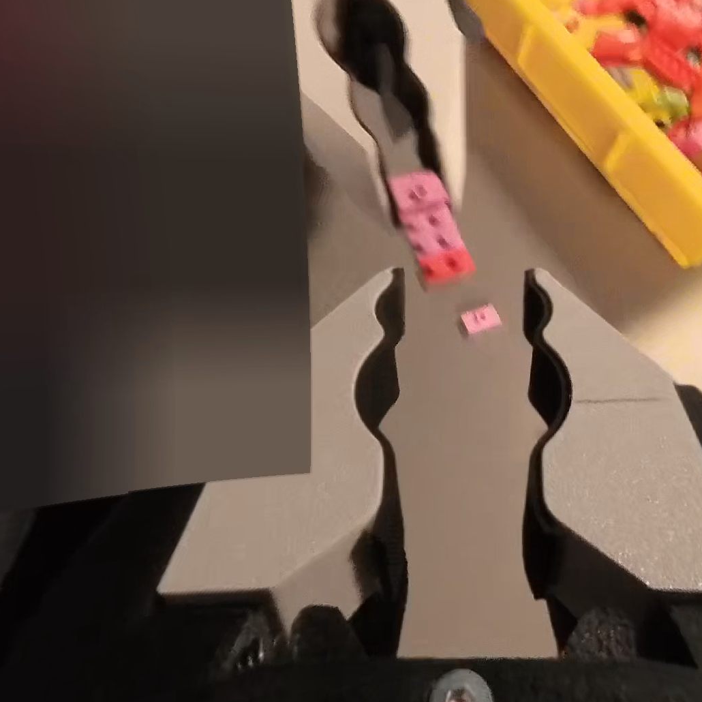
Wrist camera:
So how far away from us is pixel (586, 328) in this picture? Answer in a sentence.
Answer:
From where the picture was taken, pixel (586, 328) is about 0.102 meters away.
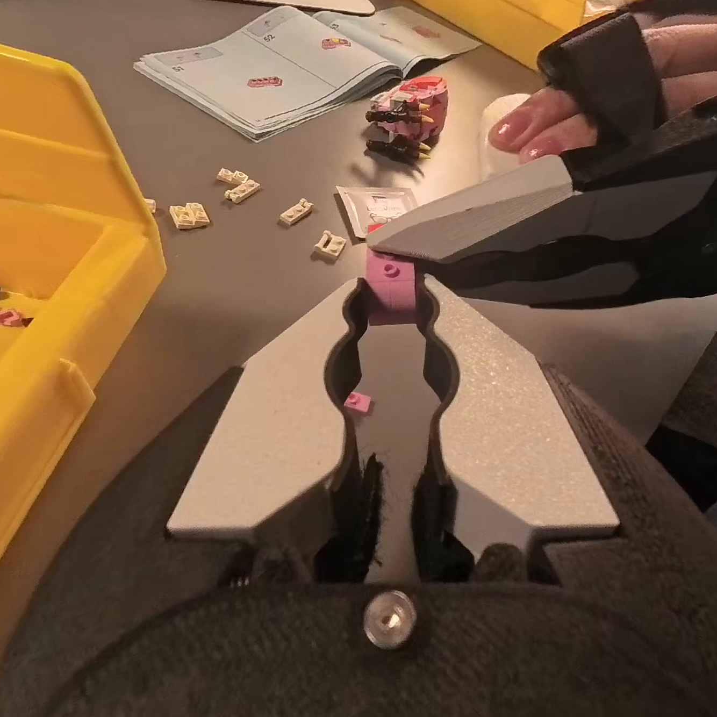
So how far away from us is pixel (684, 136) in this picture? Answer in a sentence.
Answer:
From where the picture was taken, pixel (684, 136) is about 0.099 meters away.
